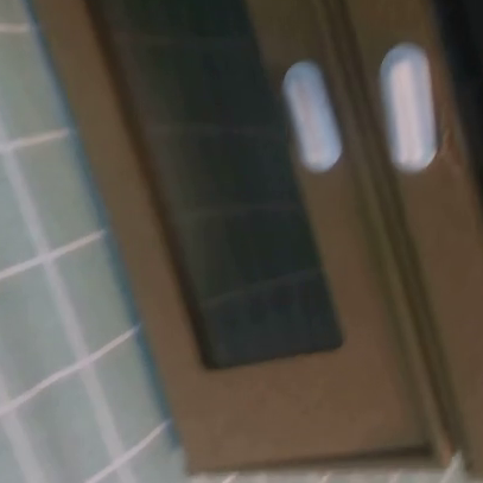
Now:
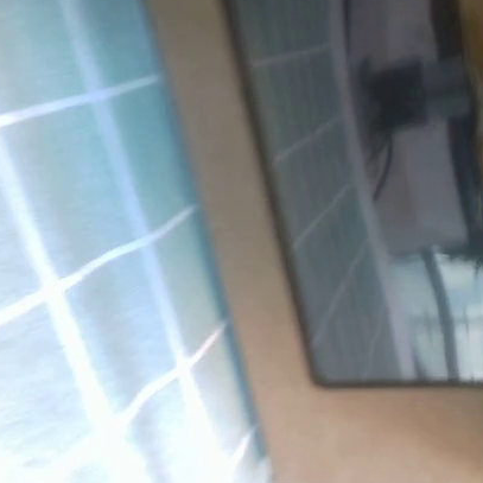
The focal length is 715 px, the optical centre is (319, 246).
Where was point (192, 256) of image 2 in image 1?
[97, 273]
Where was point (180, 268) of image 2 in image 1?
[84, 282]
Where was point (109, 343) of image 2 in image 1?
[10, 335]
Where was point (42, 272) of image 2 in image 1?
out of view
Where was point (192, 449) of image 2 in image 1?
[96, 429]
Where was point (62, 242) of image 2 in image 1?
out of view
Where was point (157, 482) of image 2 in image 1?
[58, 452]
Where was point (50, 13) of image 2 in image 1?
out of view
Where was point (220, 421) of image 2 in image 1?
[127, 410]
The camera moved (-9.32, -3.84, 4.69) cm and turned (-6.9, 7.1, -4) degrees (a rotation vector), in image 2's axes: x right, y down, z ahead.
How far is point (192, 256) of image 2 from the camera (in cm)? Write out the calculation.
Match in image 1: (97, 273)
Lens distortion: small
Without the rotation = (97, 273) rotated by (6.9, -7.1, 4) degrees = (-4, 166)
Shift in x = -4 - 192 = -196 px
Pixels from centre = -4 - 319 = -323 px
Depth = (focal length × move right - pixels from centre × move ahead) / shift = (715 × (-9.32) - (-323) × 4.69) / (-196) = (-6663.8 - (-1514.87)) / (-196) = -5148.93 / (-196) = 26.3 cm
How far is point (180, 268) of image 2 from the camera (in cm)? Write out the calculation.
Match in image 1: (84, 282)
Lens distortion: small
Without the rotation = (84, 282) rotated by (6.9, -7.1, 4) degrees = (-19, 175)
Shift in x = -19 - 180 = -199 px
Pixels from centre = -19 - 319 = -338 px
Depth = (focal length × move right - pixels from centre × move ahead) / shift = (715 × (-9.32) - (-338) × 4.69) / (-199) = (-6663.8 - (-1585.22)) / (-199) = -5078.58 / (-199) = 25.5 cm
